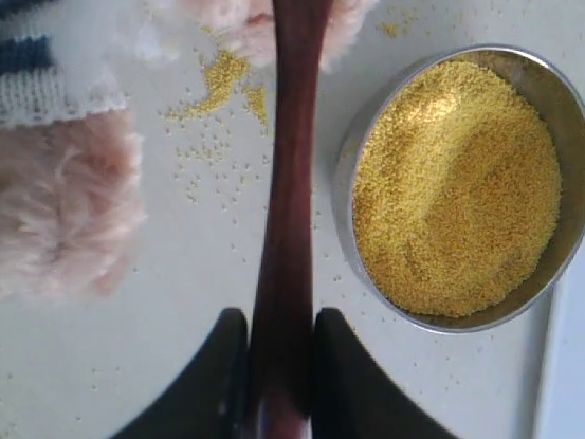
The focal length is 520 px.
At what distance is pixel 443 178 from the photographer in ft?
0.924

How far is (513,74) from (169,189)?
0.185 m

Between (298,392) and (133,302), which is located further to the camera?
(133,302)

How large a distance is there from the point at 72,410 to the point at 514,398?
296mm

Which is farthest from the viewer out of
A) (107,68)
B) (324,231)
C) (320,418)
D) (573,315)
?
(573,315)

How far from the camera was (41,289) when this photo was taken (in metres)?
0.122

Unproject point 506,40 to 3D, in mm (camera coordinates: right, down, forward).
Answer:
(128, -108, 317)

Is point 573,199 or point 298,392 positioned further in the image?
point 573,199

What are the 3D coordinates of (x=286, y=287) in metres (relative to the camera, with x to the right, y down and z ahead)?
(-0.001, 0.013, 0.104)

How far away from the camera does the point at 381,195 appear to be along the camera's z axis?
0.842 ft

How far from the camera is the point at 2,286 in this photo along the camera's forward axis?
11.8 cm

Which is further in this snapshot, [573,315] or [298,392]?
[573,315]

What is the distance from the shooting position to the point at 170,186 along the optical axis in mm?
272

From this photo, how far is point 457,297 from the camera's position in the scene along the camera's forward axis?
0.924ft

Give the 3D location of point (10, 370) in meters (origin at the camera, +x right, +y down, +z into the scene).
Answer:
(-0.143, 0.076, 0.265)

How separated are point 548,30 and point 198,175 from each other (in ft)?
0.764

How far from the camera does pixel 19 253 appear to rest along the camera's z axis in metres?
0.116

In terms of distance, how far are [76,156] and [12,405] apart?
20.3 centimetres

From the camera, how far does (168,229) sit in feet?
0.906

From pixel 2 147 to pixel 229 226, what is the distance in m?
0.172

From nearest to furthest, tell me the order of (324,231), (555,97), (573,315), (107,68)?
1. (107,68)
2. (555,97)
3. (324,231)
4. (573,315)

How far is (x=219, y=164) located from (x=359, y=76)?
3.66 inches

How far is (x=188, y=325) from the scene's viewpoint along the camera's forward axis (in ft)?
0.955
